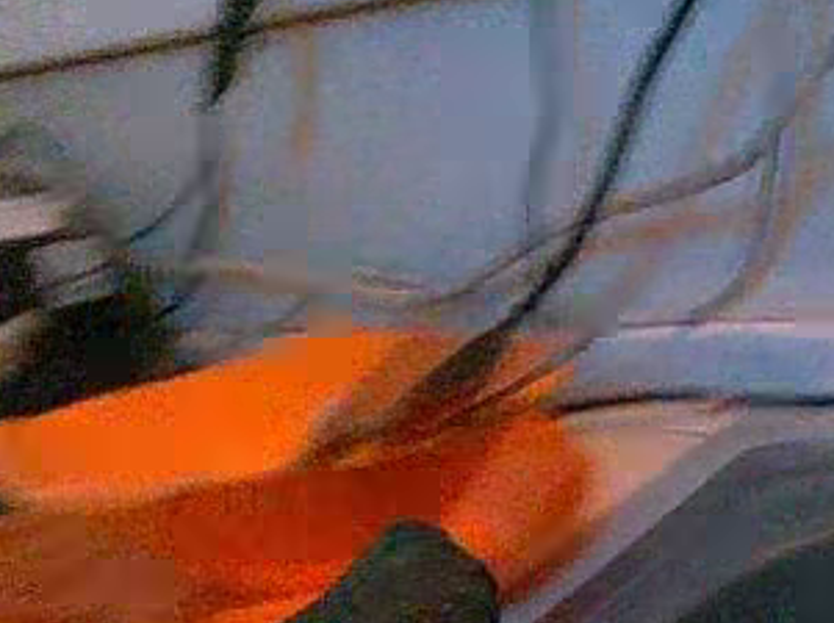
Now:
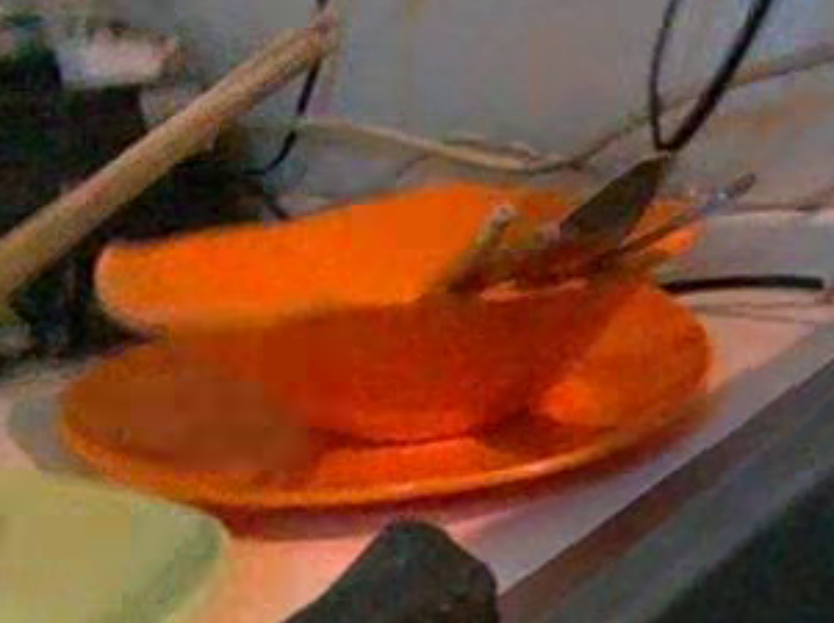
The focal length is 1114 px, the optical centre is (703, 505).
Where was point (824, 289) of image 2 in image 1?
[710, 399]
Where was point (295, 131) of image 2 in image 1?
[189, 275]
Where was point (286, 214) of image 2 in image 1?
[189, 354]
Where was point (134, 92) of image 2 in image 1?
[25, 250]
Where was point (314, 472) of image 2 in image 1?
out of view
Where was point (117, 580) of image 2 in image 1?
out of view
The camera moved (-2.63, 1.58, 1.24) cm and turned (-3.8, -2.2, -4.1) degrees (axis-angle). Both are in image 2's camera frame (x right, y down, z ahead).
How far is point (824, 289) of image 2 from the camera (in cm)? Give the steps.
In image 1: (710, 399)
Lens distortion: small
Corrected for the turn = (710, 399) rotated by (3.8, 2.2, 4.1) degrees = (763, 326)
Parallax in x = 763 - 824 = -61 px
Pixels from centre = 763 - 703 = 60 px
Depth = (focal length * move right - pixels from centre * move ahead) / parallax = (1114 * (-2.63) - 60 * 1.24) / (-61) = (-2929.82 - 74.4) / (-61) = -3004.22 / (-61) = 49.2 cm
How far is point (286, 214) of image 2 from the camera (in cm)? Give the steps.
In image 1: (189, 354)
Lens distortion: small
Corrected for the turn = (189, 354) rotated by (3.8, 2.2, 4.1) degrees = (249, 246)
Parallax in x = 249 - 286 = -37 px
Pixels from centre = 249 - 703 = -454 px
Depth = (focal length * move right - pixels from centre * move ahead) / parallax = (1114 * (-2.63) - (-454) * 1.24) / (-37) = (-2929.82 - (-562.96)) / (-37) = -2366.86 / (-37) = 64.0 cm
